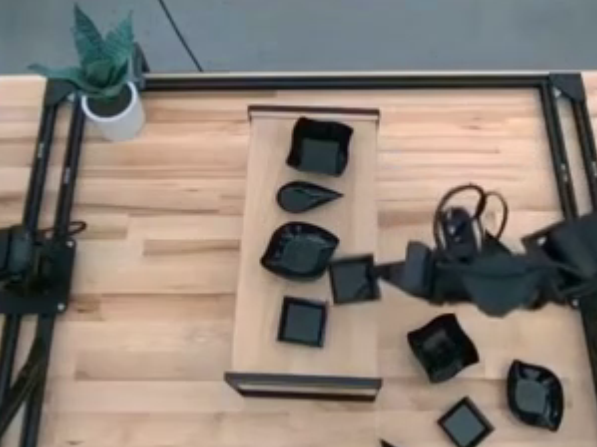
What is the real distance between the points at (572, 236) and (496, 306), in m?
0.126
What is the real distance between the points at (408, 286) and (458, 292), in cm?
8.0
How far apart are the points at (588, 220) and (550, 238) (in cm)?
4.4
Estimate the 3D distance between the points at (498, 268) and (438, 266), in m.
0.113
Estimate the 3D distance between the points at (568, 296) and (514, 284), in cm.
7.4
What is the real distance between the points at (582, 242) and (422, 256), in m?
0.171
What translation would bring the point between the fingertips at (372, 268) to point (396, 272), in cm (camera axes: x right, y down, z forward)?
2.6, 0.1, -3.0
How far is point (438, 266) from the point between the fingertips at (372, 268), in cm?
9.7
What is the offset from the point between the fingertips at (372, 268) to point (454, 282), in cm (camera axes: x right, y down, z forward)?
8.7, 0.5, -8.0
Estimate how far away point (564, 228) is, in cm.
69.0
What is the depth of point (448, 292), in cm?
74.0
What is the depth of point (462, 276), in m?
0.730
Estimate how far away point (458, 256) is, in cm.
73.8
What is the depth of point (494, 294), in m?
0.640
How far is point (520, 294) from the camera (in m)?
0.630
